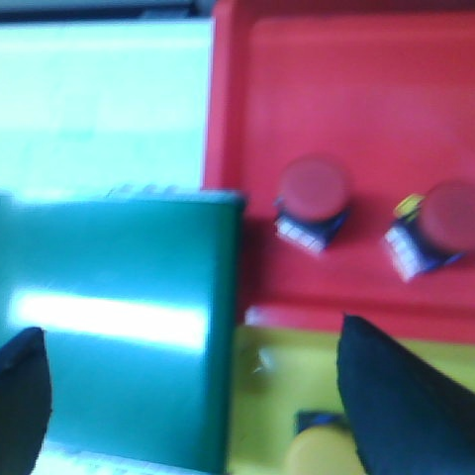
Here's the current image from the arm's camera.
1. are my fingertips left of the round red domed button cap at (x=459, y=215)?
Yes
2. Which is it in the photo: is the red tray at (x=400, y=93) up or down from the round red domed button cap at (x=459, y=215)?
Up
3. Consider the yellow domed button. Is the round red domed button cap at (x=459, y=215) to its right or its left in the image?
Right
